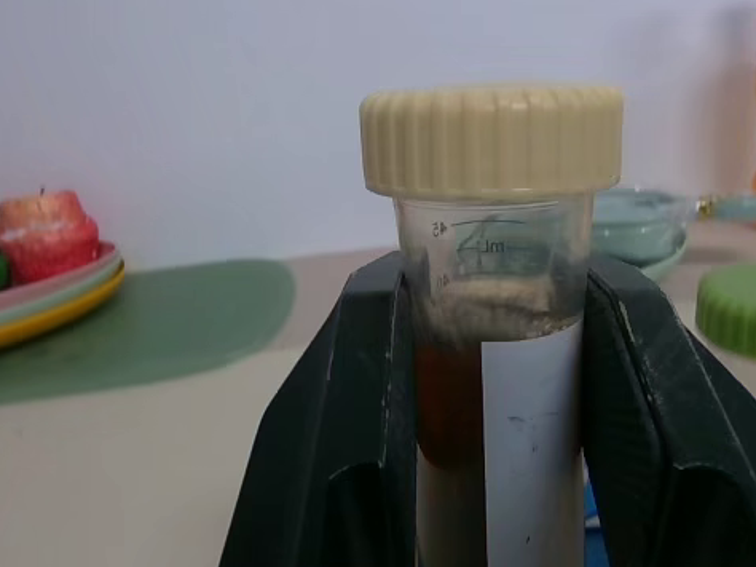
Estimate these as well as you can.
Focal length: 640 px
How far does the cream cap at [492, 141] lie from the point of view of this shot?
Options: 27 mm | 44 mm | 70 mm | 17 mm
70 mm

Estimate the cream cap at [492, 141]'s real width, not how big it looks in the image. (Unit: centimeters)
1.3 cm

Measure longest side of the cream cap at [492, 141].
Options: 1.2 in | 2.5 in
1.2 in

